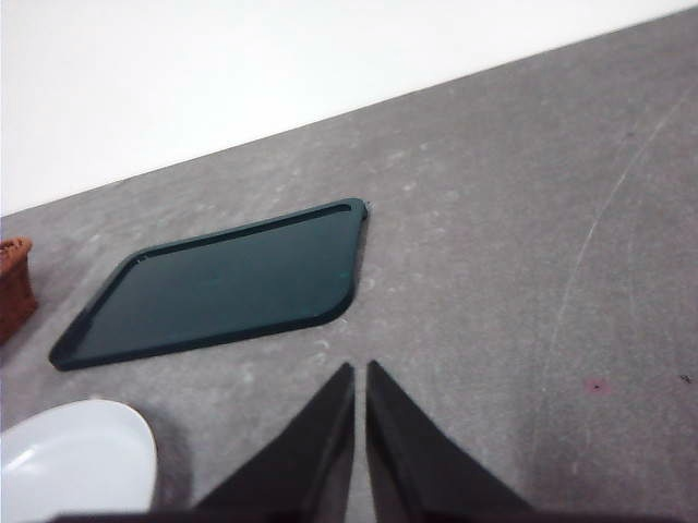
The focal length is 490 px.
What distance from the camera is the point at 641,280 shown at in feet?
0.907

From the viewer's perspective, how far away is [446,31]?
2.093 feet

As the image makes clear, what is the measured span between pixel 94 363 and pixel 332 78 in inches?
18.77

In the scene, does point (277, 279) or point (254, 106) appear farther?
point (254, 106)

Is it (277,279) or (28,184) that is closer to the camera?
(277,279)

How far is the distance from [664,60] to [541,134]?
0.172m

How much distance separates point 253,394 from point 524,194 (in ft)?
0.824

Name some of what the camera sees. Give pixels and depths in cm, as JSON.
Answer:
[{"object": "dark tray", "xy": [219, 286], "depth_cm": 41.9}]

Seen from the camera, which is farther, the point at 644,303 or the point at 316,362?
the point at 316,362

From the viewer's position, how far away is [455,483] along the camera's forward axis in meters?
0.072

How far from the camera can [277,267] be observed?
0.413 m

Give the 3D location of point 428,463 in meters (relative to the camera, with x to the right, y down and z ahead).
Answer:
(0.011, 0.032, 0.077)

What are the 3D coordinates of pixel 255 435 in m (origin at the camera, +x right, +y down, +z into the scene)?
(-0.057, 0.099, 0.278)

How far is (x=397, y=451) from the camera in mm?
81

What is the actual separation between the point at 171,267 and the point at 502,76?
0.453 meters

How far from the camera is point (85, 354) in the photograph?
392mm

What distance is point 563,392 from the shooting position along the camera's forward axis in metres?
0.236

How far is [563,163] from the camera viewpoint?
1.329ft
